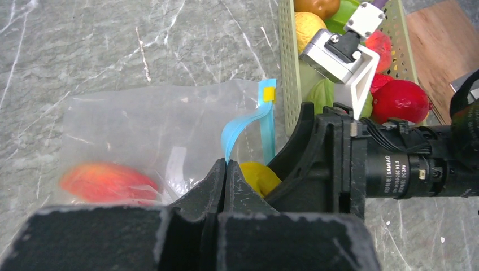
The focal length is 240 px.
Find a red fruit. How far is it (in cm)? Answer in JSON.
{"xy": [108, 183], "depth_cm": 32.6}
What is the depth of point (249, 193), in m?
0.092
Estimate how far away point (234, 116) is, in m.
0.407
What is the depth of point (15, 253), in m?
0.030
